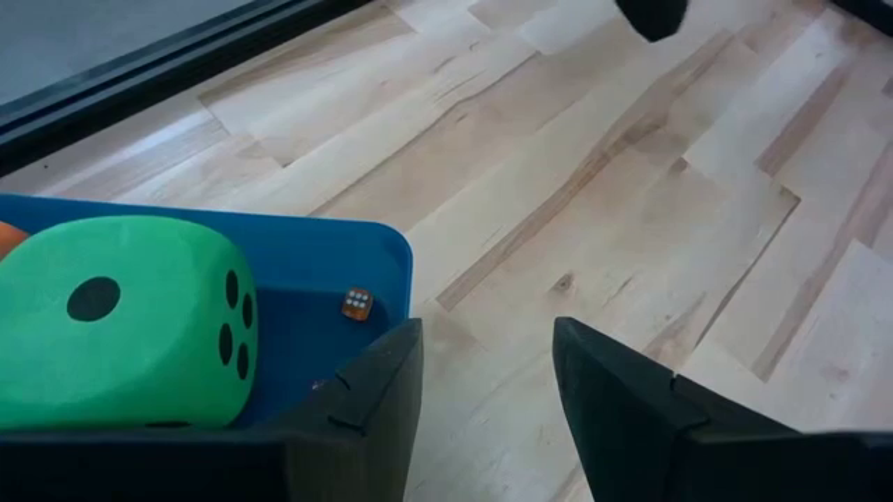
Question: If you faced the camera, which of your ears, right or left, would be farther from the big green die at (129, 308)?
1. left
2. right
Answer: 1

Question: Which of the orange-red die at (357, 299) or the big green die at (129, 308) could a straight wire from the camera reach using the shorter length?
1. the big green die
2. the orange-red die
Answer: 1

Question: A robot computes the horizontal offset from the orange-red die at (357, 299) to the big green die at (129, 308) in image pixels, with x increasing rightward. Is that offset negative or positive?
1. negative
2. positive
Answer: 1

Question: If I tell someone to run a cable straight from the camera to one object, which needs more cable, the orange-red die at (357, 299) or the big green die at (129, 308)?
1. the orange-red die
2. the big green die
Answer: 1

